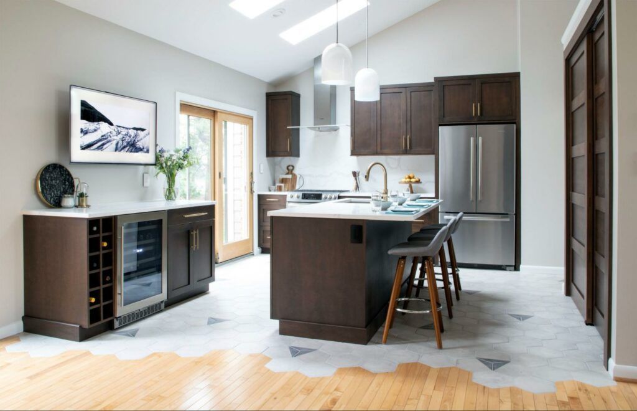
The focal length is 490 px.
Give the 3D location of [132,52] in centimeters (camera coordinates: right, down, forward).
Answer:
(-171, -141, 454)

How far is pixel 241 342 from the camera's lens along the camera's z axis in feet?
11.0

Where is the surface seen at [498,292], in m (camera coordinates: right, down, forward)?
(1.75, 0.84, 4.79)

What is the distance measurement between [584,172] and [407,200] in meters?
1.64

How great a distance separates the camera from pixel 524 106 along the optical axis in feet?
18.9

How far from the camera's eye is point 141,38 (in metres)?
4.64

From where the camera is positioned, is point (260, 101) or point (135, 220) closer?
point (135, 220)

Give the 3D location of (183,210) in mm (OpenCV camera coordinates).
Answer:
(-1182, 46, 4316)

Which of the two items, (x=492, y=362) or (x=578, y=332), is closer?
(x=492, y=362)

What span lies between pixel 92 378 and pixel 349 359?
4.87ft

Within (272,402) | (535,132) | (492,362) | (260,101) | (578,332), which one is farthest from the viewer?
(260,101)

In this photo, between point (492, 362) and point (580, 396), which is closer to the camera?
point (580, 396)

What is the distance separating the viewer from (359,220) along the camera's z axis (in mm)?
3291

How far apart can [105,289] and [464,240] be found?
4150mm

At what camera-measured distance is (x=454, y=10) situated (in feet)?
21.5

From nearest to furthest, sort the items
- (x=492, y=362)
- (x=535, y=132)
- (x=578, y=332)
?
(x=492, y=362) → (x=578, y=332) → (x=535, y=132)

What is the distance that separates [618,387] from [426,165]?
4347mm

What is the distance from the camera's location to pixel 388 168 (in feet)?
22.7

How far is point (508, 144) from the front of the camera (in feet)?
19.1

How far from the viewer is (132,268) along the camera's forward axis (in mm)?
3742

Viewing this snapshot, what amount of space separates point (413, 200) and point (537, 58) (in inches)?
85.4

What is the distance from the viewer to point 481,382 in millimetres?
2684

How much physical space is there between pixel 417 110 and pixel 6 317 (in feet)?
16.2
